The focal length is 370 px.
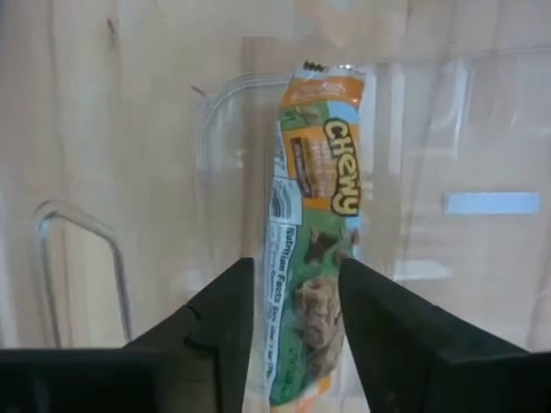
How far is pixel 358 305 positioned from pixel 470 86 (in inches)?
4.63

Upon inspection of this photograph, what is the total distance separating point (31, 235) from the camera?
0.160m

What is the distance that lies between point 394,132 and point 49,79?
146 millimetres

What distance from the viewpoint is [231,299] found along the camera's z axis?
3.02 inches

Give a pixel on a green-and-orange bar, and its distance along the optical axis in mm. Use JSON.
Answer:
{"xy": [312, 207], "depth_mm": 147}

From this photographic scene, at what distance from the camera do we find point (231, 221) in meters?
0.163

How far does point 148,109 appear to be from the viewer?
0.154 meters

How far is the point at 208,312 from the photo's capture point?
0.232 feet

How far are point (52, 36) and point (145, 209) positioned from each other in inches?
3.14

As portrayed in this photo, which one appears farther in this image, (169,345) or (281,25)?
(281,25)

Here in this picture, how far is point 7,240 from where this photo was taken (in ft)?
0.526

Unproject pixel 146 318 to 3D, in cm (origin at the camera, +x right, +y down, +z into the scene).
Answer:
(-6.0, 5.2, 16.9)

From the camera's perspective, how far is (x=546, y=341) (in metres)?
0.178

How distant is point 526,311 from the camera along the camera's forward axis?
176 mm

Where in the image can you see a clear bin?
(225, 104)

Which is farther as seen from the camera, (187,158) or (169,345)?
(187,158)

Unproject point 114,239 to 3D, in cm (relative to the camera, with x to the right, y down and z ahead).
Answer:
(-7.2, 1.5, 16.2)

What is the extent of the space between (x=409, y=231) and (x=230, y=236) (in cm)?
7.9

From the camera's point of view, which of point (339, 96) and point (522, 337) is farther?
point (522, 337)
